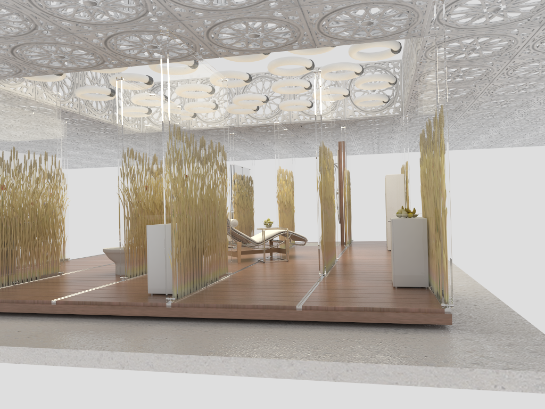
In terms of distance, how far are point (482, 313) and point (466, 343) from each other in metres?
1.10

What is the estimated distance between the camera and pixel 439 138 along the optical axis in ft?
13.6

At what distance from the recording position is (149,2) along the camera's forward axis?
434 centimetres

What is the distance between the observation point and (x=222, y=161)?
5993mm

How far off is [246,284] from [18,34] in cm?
367

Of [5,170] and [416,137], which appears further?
[416,137]

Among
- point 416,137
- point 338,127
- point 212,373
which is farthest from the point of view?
point 416,137

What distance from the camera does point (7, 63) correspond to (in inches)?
235

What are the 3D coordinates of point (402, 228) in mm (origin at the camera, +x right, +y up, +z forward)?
(1364, -254, 4946)

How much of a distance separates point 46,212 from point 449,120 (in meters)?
8.65

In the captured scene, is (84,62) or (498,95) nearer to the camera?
(84,62)

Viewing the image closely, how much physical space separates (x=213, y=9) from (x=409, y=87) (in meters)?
4.74

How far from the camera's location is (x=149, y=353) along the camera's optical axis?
3451 millimetres

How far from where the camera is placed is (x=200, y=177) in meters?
5.23

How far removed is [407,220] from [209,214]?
2209 millimetres

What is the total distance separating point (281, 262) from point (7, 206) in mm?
3976

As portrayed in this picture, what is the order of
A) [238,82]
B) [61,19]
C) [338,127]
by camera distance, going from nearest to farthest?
[61,19] < [238,82] < [338,127]

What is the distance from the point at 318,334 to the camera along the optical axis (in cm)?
386

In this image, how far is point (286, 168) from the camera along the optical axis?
33.2 feet

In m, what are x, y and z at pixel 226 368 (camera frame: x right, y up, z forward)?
(-0.32, -1.15, 3.32)

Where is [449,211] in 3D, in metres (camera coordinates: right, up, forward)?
(1.47, -0.06, 3.91)

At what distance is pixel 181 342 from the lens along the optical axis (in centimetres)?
371

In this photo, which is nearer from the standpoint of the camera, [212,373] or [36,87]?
[212,373]
